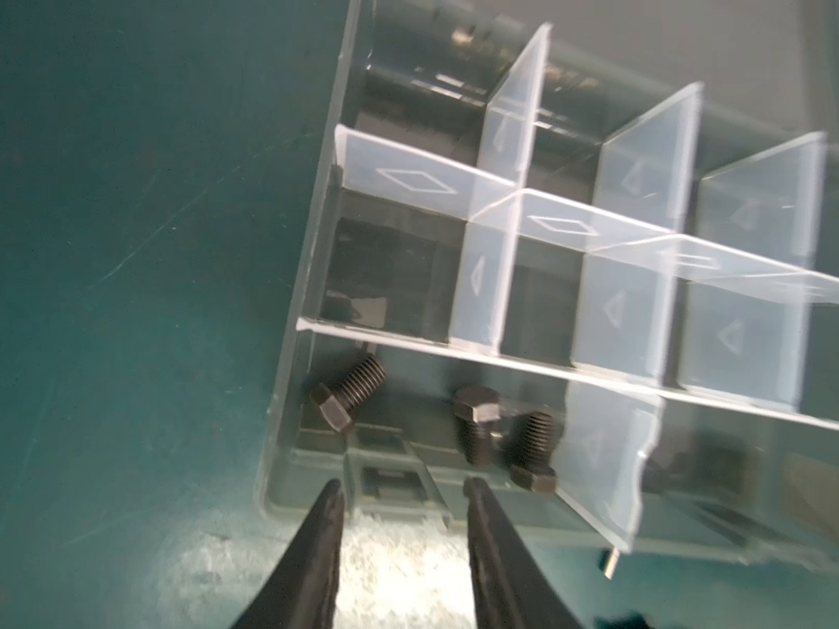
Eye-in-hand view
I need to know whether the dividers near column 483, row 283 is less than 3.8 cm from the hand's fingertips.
no
